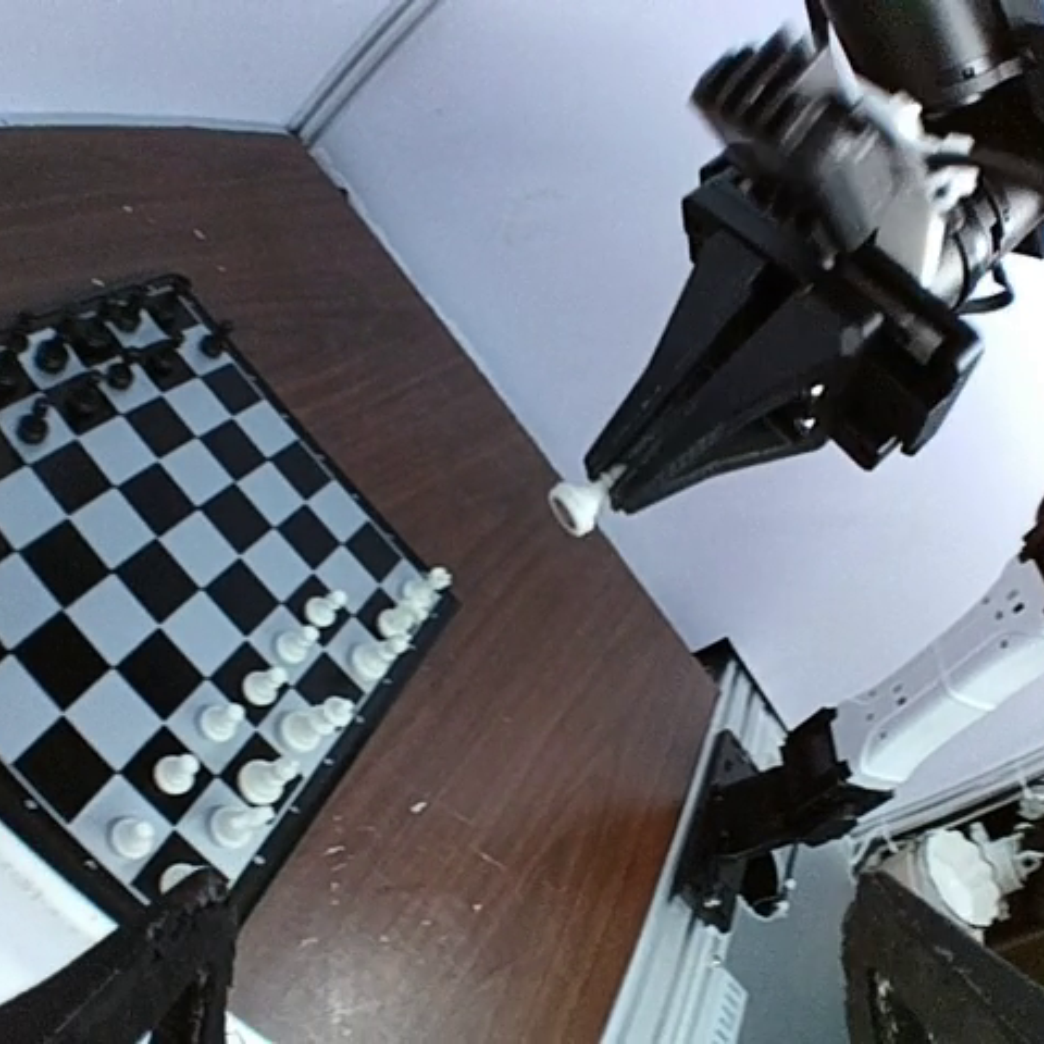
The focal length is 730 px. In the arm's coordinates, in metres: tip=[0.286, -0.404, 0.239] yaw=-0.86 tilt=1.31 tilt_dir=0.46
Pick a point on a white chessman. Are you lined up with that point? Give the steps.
White chessman: at (294, 642)
Going straight down, the gripper lands at: (127, 992)
Gap right in the image ≈ 0.026 m
Gap up in the image ≈ 0.171 m
Image right, in the arm's axes = (cos(yaw), sin(yaw)) = (cos(-0.86), sin(-0.86)) = (0.652, -0.758)
Image up, in the arm's axes = (-sin(yaw), cos(yaw)) = (0.758, 0.652)
Move = gap right × image right + gap up × image up = 0.026 × (0.652, -0.758) + 0.171 × (0.758, 0.652) = (0.147, 0.092) m
New position = tip + move = (0.286, -0.404) + (0.147, 0.092) = (0.433, -0.312) m
Length of the move = √(0.147² + 0.092²) = 0.173 m
Lined up (within 0.02 m)? 0.173 ≥ 0.02, so no
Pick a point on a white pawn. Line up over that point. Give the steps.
White pawn: at (262, 686)
Going straight down, the gripper lands at: (127, 992)
Gap right in the image ≈ 0.017 m
Gap up in the image ≈ 0.142 m
Image right, in the arm's axes = (cos(yaw), sin(yaw)) = (cos(-0.86), sin(-0.86)) = (0.652, -0.758)
Image up, in the arm's axes = (-sin(yaw), cos(yaw)) = (0.758, 0.652)
Move = gap right × image right + gap up × image up = 0.017 × (0.652, -0.758) + 0.142 × (0.758, 0.652) = (0.119, 0.080) m
New position = tip + move = (0.286, -0.404) + (0.119, 0.080) = (0.405, -0.324) m
Length of the move = √(0.119² + 0.080²) = 0.143 m
Lined up before the move (within 0.02 m)? 0.143 ≥ 0.02, so no
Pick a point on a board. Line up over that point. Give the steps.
Board: at (83, 586)
Going straight down, the gripper lands at: (127, 992)
Gap right in the image ≈ -0.074 m
Gap up in the image ≈ 0.149 m
Image right, in the arm's axes = (cos(yaw), sin(yaw)) = (cos(-0.86), sin(-0.86)) = (0.652, -0.758)
Image up, in the arm's axes = (-sin(yaw), cos(yaw)) = (0.758, 0.652)
Move = gap right × image right + gap up × image up = -0.074 × (0.652, -0.758) + 0.149 × (0.758, 0.652) = (0.065, 0.153) m
New position = tip + move = (0.286, -0.404) + (0.065, 0.153) = (0.351, -0.251) m
Length of the move = √(0.065² + 0.153²) = 0.166 m
Lined up before the move (within 0.02 m)? 0.166 ≥ 0.02, so no
